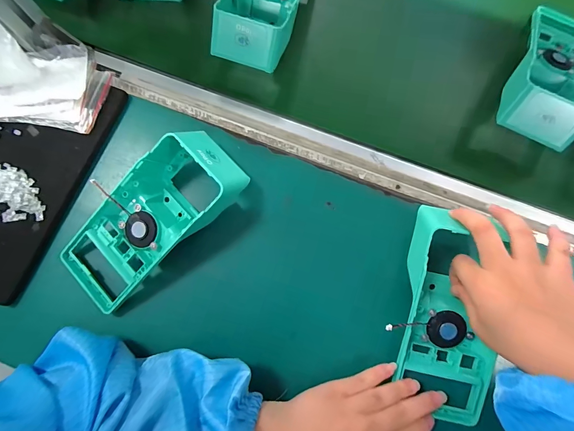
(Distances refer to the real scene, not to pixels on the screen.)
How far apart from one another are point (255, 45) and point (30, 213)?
0.293m

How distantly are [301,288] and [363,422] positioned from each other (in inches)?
5.03

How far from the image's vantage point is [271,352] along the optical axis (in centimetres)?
32.7

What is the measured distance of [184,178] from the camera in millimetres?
333

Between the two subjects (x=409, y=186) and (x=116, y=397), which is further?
(x=409, y=186)

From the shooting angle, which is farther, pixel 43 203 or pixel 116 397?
pixel 43 203

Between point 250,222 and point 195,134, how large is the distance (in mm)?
103

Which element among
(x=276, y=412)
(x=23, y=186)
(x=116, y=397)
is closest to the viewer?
(x=116, y=397)

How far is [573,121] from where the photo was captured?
326 millimetres

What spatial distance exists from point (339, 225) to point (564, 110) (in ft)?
0.847

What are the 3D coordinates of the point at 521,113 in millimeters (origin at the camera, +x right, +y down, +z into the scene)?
(251, -109, 337)

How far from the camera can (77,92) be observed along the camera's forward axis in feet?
1.077

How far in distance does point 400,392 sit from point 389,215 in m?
0.165

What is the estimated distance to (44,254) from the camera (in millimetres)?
316

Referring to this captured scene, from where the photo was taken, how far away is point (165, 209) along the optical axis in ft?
1.029

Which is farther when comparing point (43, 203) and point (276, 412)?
point (43, 203)

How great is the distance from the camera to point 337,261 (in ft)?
1.112

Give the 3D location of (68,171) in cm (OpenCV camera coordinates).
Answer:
(-22.9, -4.6, 32.2)

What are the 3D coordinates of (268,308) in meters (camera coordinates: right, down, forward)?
(-0.019, 0.097, 0.328)

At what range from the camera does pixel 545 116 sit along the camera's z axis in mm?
332

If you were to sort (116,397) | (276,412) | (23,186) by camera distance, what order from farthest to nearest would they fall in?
1. (23,186)
2. (276,412)
3. (116,397)

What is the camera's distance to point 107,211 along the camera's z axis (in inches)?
11.91

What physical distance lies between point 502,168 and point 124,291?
42.5 centimetres
